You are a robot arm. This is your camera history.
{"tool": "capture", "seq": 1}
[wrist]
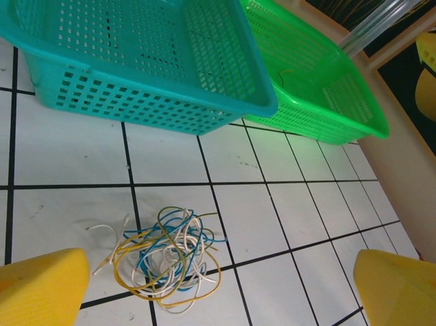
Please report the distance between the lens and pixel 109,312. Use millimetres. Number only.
211
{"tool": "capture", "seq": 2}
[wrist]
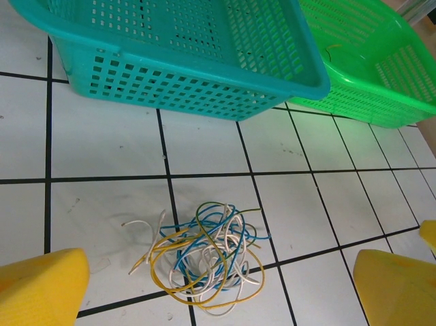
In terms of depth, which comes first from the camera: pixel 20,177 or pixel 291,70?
pixel 20,177
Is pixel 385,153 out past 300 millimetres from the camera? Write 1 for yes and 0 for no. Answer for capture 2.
1
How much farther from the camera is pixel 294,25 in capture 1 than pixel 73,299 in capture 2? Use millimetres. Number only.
460
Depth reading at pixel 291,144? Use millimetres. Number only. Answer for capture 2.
363
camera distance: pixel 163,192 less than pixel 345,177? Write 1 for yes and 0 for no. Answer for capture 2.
1
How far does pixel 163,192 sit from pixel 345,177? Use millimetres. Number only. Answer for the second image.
273
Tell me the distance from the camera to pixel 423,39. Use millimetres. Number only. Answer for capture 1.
502
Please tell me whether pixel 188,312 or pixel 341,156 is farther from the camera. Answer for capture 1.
pixel 341,156
